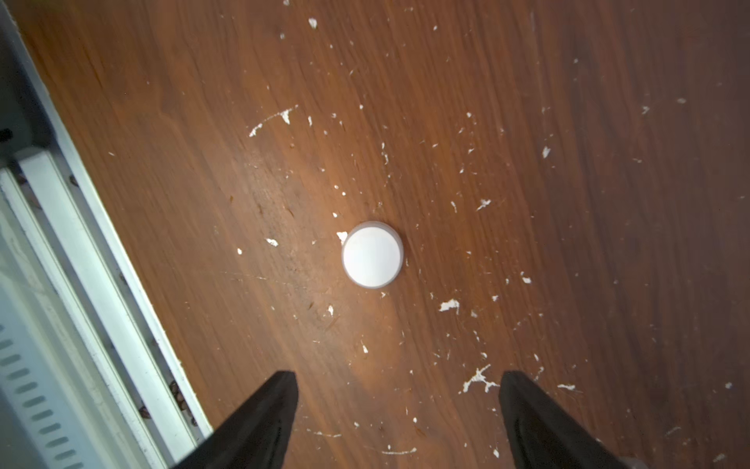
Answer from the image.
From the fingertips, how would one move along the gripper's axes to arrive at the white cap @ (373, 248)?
0.4 inches left, 0.1 inches up, 3.5 inches forward

